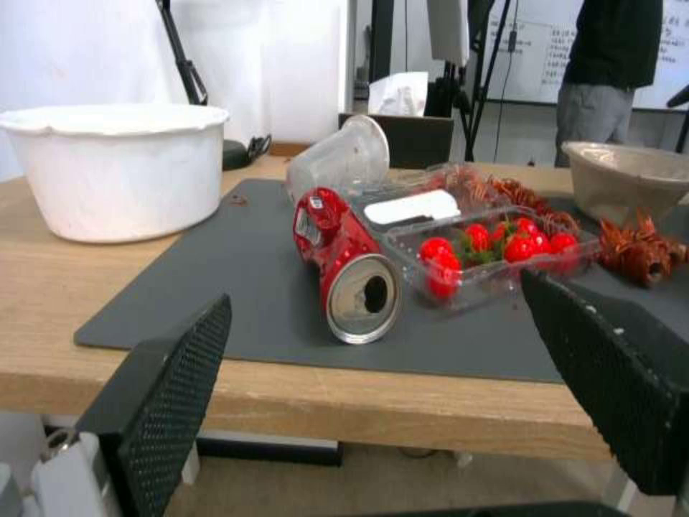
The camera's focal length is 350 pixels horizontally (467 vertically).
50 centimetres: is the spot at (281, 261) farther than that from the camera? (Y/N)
N
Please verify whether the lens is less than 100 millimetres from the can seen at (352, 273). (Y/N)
N
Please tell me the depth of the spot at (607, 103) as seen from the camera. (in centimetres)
150.8 centimetres
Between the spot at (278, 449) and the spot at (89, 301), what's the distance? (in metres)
0.965 metres
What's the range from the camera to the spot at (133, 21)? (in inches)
30.0 inches
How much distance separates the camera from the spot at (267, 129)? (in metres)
0.789 metres
